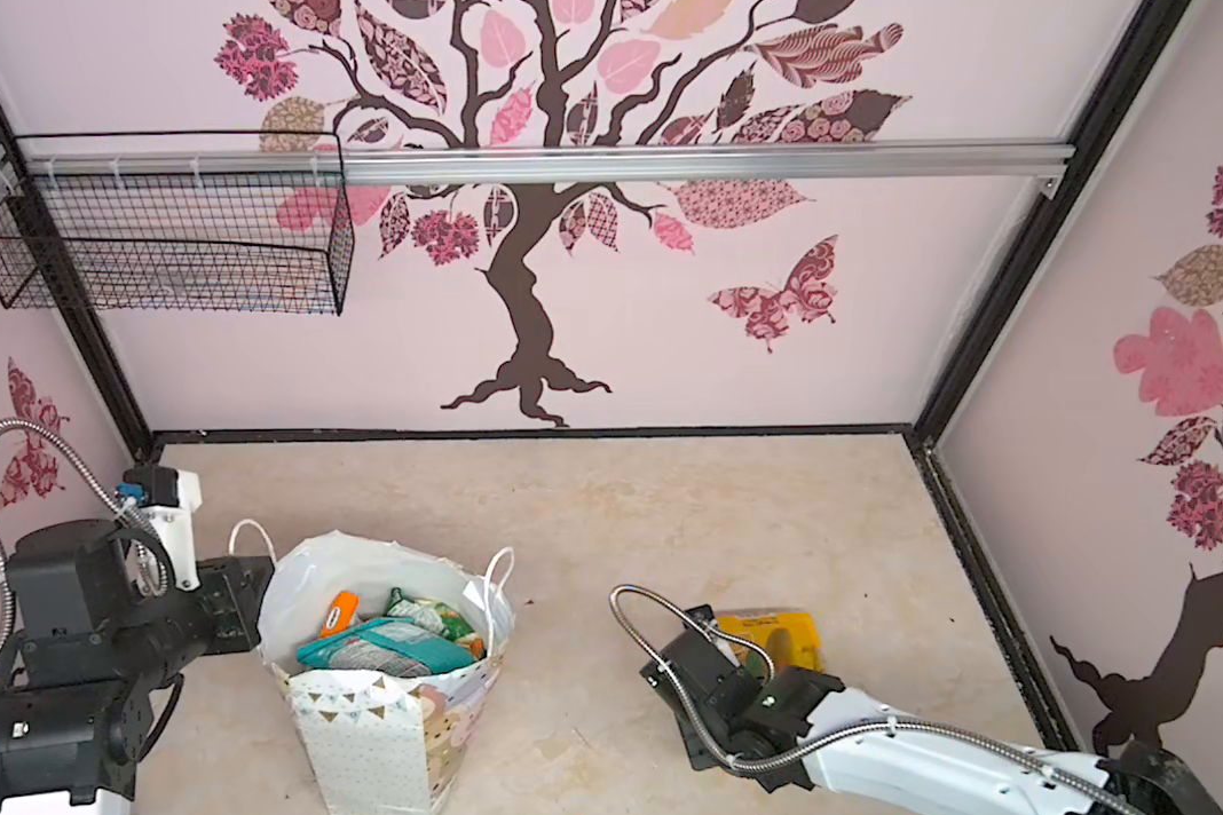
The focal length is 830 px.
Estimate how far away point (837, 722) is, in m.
0.583
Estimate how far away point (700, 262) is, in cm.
107.8
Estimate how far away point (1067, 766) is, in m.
0.478
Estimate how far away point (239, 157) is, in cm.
92.1
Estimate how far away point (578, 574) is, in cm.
109.3
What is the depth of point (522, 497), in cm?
116.8
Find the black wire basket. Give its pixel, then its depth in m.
(102, 242), 1.228 m
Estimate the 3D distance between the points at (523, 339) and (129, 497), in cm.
70.4
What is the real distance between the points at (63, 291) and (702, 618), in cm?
85.2
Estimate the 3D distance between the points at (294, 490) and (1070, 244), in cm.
102.4
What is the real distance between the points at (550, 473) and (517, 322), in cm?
21.8
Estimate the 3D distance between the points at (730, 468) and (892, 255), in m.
0.347
